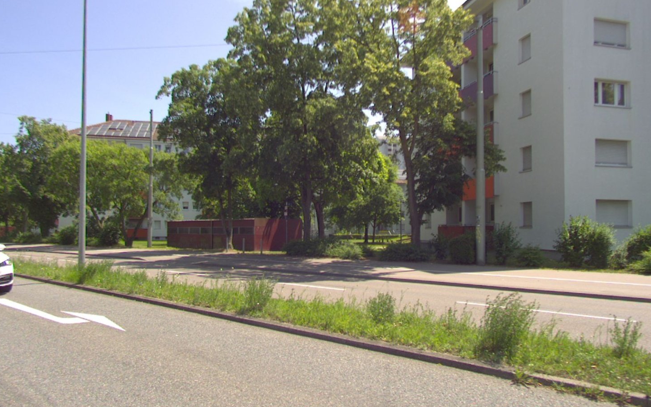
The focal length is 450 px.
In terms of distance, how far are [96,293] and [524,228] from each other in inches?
749

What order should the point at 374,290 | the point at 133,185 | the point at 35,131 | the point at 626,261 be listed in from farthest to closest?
the point at 35,131 > the point at 133,185 > the point at 626,261 > the point at 374,290

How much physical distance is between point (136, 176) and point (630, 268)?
34.6 meters

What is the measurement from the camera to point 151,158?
35932mm

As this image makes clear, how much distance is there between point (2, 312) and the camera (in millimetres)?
8028

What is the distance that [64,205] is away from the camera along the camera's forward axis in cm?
4860

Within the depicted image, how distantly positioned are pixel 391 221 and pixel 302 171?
1056 inches

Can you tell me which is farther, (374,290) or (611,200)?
(611,200)

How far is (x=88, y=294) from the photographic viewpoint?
1011 centimetres

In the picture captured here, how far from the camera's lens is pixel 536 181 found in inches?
837

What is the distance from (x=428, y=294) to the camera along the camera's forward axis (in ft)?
35.1

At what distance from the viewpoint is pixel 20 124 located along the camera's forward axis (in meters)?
47.3

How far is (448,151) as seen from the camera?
19377 mm

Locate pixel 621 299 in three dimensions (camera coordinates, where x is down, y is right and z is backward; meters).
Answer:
(2.09, 6.58, -10.01)

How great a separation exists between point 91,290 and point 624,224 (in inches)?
850

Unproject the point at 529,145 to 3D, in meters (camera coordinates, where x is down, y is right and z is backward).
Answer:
(-2.72, 9.85, -21.83)

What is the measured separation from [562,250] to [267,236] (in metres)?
18.7

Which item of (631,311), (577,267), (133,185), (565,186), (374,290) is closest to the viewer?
(631,311)

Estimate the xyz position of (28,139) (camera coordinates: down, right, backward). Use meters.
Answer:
(-6.40, -30.78, -46.17)

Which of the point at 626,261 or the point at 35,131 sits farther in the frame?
the point at 35,131

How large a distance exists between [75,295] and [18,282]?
4369 millimetres

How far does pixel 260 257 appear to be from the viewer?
25.6 metres

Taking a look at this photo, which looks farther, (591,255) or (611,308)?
(591,255)
